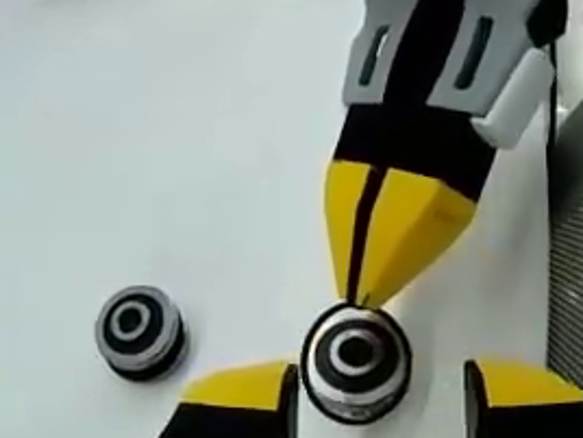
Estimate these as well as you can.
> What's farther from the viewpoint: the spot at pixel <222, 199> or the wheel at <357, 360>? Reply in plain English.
Comparing the spot at pixel <222, 199> with the wheel at <357, 360>, the object at greater depth is the spot at pixel <222, 199>.
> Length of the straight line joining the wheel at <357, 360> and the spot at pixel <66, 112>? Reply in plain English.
The wheel at <357, 360> and the spot at pixel <66, 112> are 335 mm apart.
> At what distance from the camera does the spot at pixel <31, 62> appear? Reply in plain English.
From the viewpoint of this photo, the spot at pixel <31, 62> is 475 mm away.
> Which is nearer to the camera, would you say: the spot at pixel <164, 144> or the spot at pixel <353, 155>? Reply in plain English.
Of the spot at pixel <164, 144> and the spot at pixel <353, 155>, the one in front from the camera's view is the spot at pixel <353, 155>.
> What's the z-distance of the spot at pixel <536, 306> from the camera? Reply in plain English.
The z-distance from the camera to the spot at pixel <536, 306> is 183 mm.
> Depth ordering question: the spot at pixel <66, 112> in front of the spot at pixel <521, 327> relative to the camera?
no
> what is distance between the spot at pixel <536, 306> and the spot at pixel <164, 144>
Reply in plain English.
Straight-line distance, the spot at pixel <536, 306> to the spot at pixel <164, 144>: 249 mm.
